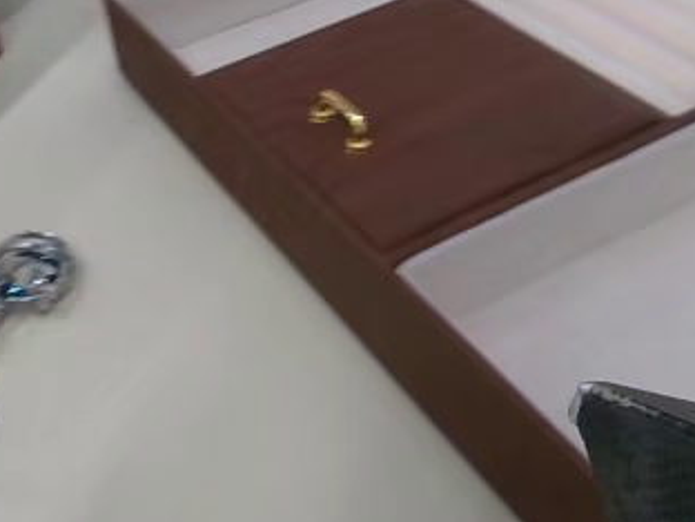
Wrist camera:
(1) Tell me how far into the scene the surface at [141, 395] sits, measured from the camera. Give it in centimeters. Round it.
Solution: 18 cm
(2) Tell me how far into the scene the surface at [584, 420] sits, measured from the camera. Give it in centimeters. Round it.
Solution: 10 cm
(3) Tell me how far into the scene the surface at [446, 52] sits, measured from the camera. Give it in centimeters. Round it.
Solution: 22 cm
